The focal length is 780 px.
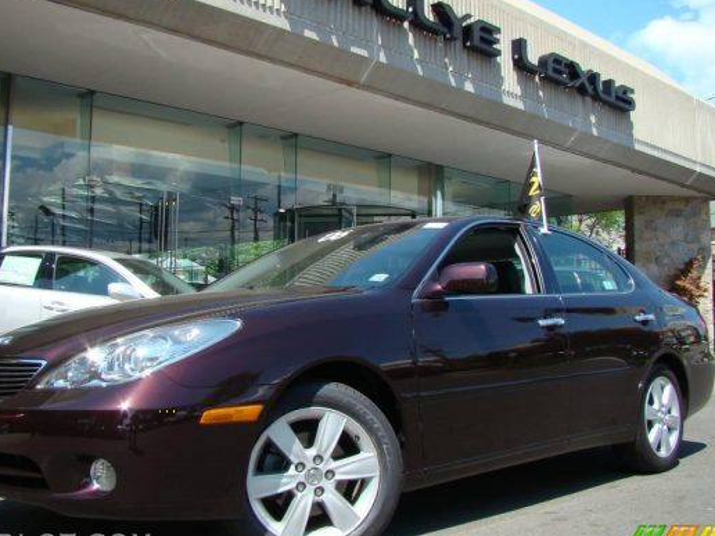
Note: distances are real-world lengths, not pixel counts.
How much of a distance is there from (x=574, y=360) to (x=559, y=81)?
978 cm

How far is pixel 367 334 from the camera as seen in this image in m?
3.43

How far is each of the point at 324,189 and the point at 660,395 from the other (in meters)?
9.21

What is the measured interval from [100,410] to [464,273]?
1.81 meters

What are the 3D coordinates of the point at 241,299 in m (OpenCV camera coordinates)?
(-0.51, 0.14, 3.42)

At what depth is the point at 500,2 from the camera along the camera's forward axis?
12.7 m

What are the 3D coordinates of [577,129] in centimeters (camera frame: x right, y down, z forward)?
(377, -238, 1353)

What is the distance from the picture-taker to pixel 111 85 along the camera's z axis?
1036 centimetres

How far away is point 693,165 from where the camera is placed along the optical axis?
17.1 meters

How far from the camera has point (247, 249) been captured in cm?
1268

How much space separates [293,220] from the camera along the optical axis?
43.5ft

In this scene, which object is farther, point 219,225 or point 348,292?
point 219,225

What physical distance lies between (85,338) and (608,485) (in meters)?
3.36

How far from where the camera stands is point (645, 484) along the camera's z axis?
494cm

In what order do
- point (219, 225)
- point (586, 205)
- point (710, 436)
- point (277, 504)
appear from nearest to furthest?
point (277, 504)
point (710, 436)
point (219, 225)
point (586, 205)

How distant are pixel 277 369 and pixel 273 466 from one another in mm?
396

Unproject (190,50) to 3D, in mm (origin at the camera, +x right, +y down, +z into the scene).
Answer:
(-1914, -2493, 8818)

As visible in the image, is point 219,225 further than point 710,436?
Yes

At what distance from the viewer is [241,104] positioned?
439 inches

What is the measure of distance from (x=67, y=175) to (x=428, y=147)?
6.30 m

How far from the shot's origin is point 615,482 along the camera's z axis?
16.3 ft

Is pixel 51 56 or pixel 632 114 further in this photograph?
pixel 632 114

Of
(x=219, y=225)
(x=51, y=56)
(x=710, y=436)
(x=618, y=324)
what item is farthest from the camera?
(x=219, y=225)
